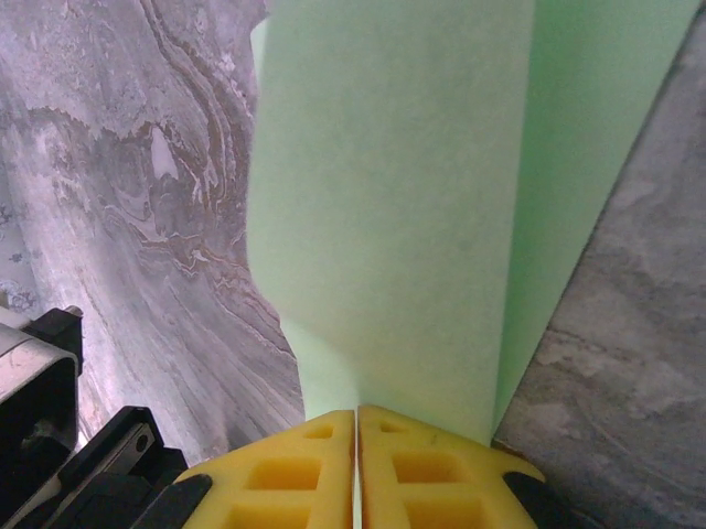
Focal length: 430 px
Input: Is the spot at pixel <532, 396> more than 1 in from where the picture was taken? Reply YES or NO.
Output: YES
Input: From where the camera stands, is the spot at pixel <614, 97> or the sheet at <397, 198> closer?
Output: spot at pixel <614, 97>
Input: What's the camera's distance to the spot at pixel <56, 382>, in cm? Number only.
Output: 10.1
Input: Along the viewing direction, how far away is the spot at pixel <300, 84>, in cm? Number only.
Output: 8.2
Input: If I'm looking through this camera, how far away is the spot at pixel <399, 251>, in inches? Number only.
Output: 2.9
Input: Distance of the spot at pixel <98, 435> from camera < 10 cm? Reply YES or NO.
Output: NO
